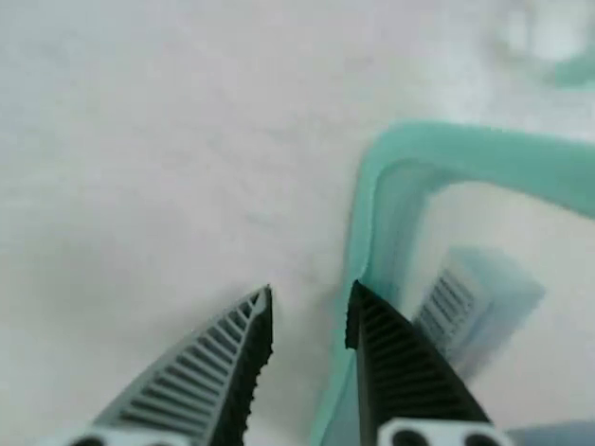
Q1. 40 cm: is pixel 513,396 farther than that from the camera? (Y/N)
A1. N.

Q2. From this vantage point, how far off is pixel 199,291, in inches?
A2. 5.5 in.

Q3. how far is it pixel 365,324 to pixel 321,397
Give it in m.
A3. 0.066 m.

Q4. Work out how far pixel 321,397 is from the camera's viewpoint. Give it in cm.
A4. 16.4 cm.

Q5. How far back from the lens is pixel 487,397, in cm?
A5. 16.9 cm.

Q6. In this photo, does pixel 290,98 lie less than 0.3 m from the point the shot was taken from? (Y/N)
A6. Y.

